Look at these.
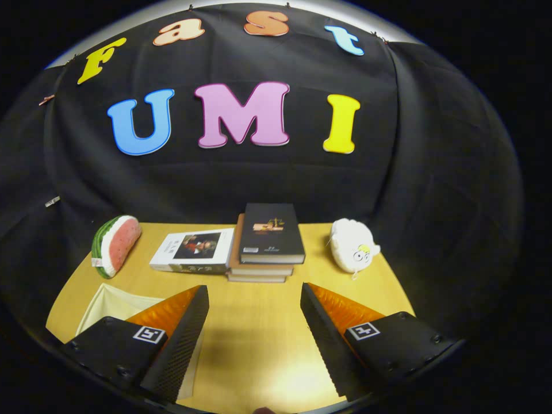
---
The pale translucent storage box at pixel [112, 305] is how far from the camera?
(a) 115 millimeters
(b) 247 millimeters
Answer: b
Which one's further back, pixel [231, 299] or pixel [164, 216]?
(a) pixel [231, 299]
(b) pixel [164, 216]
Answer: b
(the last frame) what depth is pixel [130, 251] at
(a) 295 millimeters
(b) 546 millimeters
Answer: b
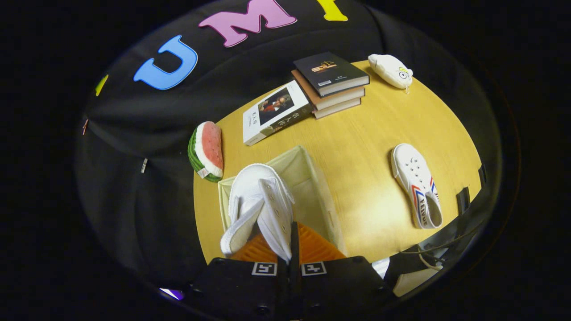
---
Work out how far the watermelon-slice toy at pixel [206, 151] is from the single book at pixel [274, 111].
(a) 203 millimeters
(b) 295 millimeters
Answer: b
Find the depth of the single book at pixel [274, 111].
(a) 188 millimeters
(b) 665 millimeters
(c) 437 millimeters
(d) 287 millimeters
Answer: c
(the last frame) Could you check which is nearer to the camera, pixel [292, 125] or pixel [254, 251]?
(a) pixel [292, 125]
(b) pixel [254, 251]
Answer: b
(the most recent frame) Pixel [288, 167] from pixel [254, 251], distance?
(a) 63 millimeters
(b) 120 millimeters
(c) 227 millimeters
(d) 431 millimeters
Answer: c
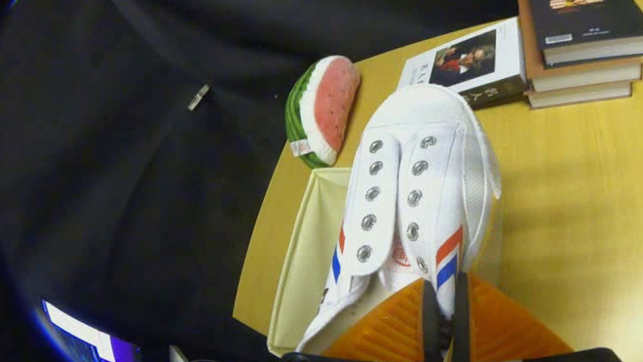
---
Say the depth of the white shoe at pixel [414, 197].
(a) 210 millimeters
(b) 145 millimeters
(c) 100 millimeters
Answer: b
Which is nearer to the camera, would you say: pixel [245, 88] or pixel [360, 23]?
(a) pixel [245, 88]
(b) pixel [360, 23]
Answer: b
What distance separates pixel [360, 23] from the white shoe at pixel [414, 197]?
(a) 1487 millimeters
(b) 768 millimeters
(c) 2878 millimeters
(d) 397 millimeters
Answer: b
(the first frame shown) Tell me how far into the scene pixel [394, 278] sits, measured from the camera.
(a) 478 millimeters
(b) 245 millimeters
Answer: a
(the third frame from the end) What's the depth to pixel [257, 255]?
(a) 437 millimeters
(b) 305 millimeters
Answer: a
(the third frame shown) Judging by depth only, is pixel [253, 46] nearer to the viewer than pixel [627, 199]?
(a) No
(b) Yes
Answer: a
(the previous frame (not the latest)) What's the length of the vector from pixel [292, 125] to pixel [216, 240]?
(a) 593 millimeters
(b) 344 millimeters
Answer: a
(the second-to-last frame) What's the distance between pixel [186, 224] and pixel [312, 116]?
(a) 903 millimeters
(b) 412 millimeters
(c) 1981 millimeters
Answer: a
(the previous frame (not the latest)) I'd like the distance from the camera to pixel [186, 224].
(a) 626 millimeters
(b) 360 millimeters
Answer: a
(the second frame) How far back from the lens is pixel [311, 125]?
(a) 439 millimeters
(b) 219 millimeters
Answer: a
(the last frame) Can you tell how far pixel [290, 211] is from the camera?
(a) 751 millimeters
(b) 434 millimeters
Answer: a
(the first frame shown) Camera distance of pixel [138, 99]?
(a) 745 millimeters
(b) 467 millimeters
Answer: b
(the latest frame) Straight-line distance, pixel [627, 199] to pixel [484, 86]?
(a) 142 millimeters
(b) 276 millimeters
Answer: b
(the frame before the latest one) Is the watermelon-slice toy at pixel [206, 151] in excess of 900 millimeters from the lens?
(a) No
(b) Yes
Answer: a
